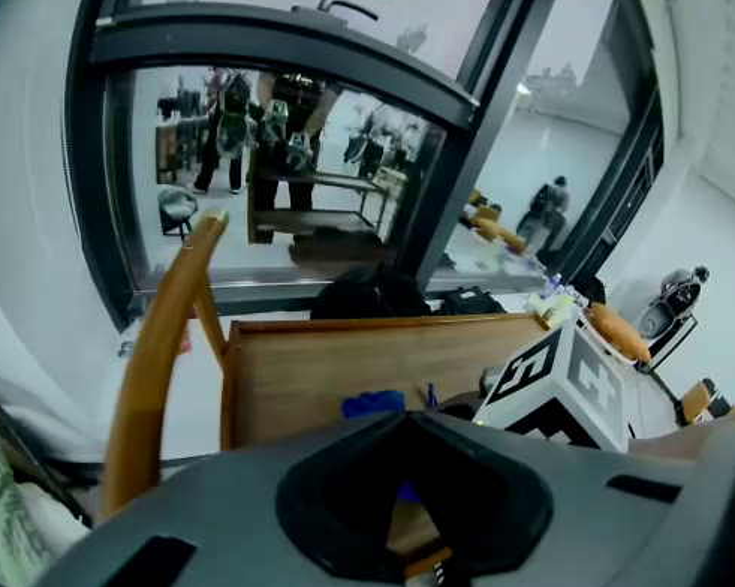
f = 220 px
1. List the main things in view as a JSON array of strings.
["window with dark frame", "wooden tabletop", "curved wooden rail", "crumpled blue item", "white box with marker patterns", "black bag-like item", "orange item", "black gripper jaws"]
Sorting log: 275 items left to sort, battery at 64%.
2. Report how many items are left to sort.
There are 275 items left to sort.
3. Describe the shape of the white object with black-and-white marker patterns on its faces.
Roughly a cube
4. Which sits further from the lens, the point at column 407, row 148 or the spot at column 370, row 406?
the point at column 407, row 148
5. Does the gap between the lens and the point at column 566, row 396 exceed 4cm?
yep
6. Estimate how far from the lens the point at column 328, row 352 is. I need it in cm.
28.7cm
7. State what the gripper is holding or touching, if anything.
Nothing visible
